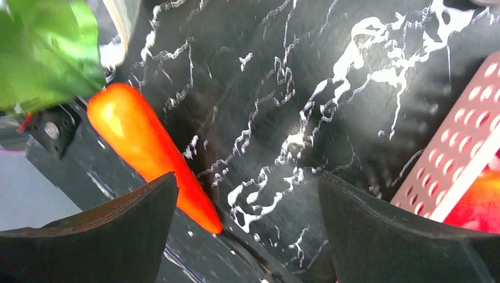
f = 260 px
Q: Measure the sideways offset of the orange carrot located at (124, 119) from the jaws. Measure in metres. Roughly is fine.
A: Left 0.09 m.
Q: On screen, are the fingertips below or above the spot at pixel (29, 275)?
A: Above.
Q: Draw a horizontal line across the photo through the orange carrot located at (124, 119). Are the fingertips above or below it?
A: Below.
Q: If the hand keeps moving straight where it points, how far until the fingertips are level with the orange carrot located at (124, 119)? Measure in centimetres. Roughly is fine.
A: 6 cm.
